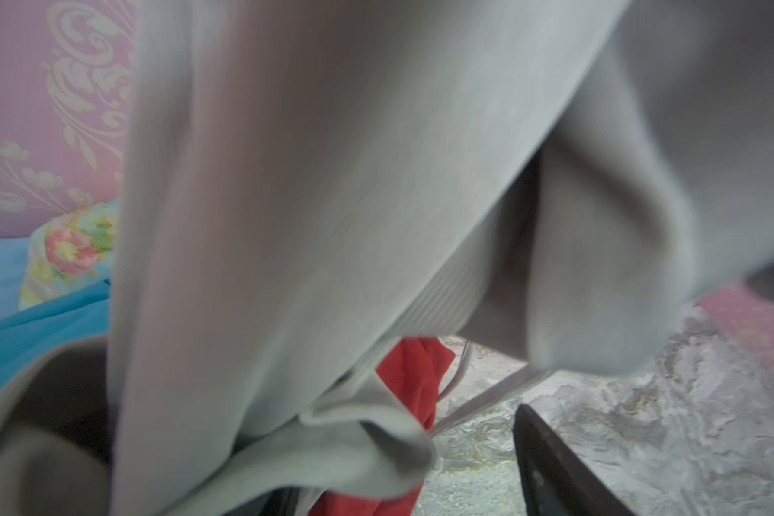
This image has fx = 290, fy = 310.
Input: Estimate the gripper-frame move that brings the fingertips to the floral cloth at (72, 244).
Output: In the end effector's frame, the offset from the fingertips to the floral cloth at (72, 244) is 0.321 metres left, 0.029 metres down and 0.195 metres forward.
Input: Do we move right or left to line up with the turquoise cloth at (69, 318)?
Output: Pretty sure it's left.
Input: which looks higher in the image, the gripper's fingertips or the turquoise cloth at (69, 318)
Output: In the image, the turquoise cloth at (69, 318) appears higher than the gripper's fingertips.
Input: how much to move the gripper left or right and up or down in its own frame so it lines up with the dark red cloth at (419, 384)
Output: To center the dark red cloth at (419, 384) on the tool axis, the gripper moves 0.009 metres right and 0.133 metres down.
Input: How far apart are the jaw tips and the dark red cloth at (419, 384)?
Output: approx 0.185 metres
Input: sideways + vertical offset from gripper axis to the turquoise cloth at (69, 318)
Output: It's 0.309 metres left and 0.080 metres down in the gripper's frame.
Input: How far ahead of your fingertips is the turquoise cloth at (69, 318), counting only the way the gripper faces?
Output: The turquoise cloth at (69, 318) is 0.155 metres ahead.
